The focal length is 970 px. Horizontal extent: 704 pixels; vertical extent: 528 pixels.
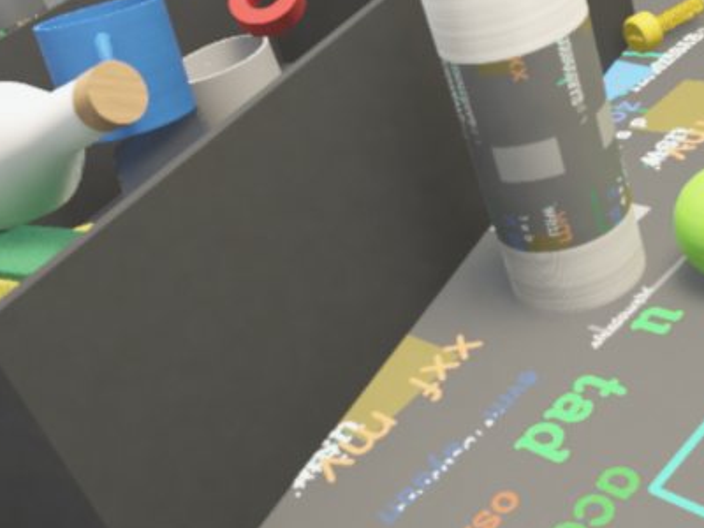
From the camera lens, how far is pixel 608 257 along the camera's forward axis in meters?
0.504

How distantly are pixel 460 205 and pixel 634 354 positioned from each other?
0.159 meters

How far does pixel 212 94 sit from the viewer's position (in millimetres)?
779

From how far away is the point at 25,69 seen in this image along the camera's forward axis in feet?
2.608

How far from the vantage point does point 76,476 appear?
0.384 meters

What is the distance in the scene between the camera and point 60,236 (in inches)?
21.84

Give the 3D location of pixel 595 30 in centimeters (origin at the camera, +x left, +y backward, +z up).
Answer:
(-18.7, -73.1, 17.9)

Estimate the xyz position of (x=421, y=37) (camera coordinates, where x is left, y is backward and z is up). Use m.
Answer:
(-0.040, -0.549, 0.130)

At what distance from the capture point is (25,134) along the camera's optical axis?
0.490 metres

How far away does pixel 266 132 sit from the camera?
0.454 m

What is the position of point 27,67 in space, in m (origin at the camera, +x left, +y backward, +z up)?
(0.264, -0.796, 0.160)

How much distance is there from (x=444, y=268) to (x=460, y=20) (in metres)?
0.180

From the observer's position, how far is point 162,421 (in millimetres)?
416

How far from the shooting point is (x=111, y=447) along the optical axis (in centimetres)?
39.6
